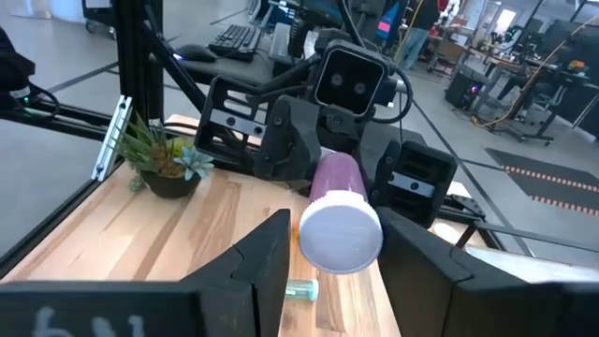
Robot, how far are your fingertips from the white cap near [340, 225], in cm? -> 1.5
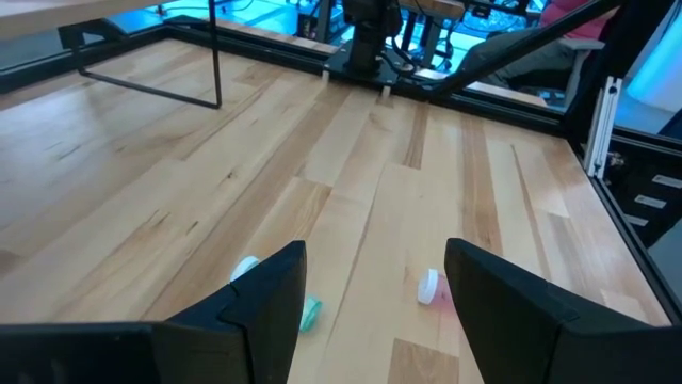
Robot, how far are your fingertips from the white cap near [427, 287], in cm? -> 16.4
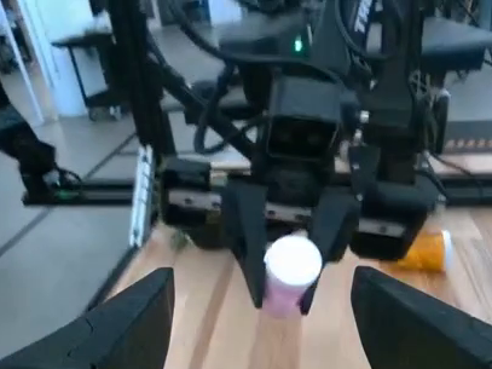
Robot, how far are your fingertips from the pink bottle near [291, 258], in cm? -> 8.5
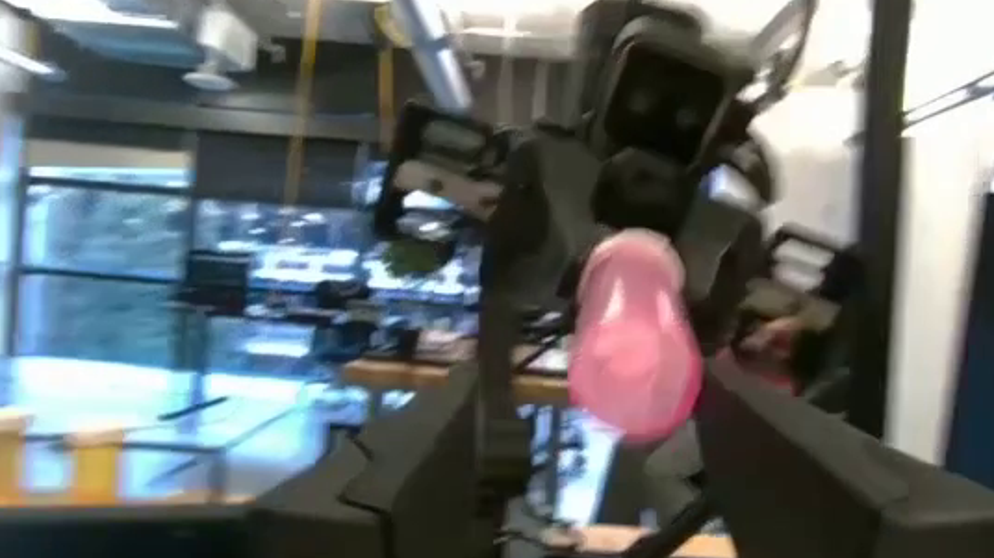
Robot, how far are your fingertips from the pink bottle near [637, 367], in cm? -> 1.1
